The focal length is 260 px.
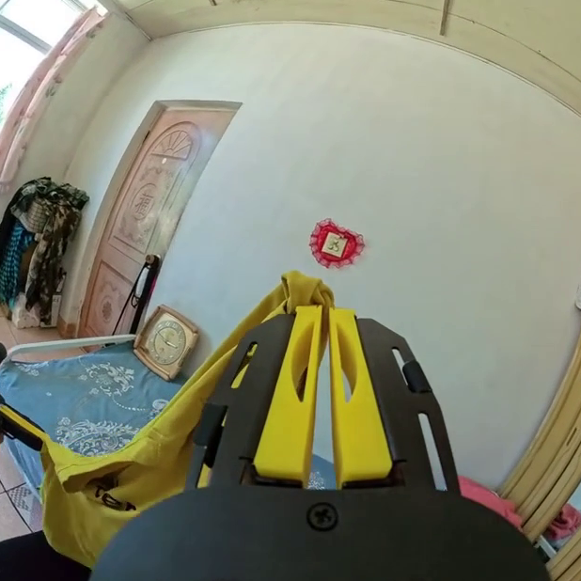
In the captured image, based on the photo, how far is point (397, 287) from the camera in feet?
5.014

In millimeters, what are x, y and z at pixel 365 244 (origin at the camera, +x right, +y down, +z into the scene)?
(467, -294, 1613)

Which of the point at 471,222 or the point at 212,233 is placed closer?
the point at 471,222

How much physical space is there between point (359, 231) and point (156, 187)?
1.949 metres

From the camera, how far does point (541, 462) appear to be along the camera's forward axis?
0.966 metres

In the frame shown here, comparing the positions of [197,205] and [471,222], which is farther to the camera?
[197,205]

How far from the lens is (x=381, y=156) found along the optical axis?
1.638 meters

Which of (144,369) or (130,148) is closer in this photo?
(144,369)

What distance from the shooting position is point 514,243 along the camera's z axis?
131.5 centimetres

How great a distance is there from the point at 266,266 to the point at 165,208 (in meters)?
1.202

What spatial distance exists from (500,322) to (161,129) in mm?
3541

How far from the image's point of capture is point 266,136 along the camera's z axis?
1.921 meters

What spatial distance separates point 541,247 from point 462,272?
65.4cm

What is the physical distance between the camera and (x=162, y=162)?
233.2 centimetres

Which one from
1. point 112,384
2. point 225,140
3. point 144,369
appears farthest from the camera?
point 225,140

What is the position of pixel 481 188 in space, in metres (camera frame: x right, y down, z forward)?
(1.256, -0.720, 1.409)

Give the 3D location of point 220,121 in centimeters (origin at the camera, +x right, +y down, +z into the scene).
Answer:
(-68.4, -156.7, 217.5)

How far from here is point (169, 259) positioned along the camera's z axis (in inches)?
80.02

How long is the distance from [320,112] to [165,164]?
1520mm

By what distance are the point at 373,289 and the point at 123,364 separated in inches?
67.01

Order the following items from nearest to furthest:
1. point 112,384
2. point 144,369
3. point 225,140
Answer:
point 112,384 → point 144,369 → point 225,140

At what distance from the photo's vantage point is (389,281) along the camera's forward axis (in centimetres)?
154.6

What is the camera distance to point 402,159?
1.591m
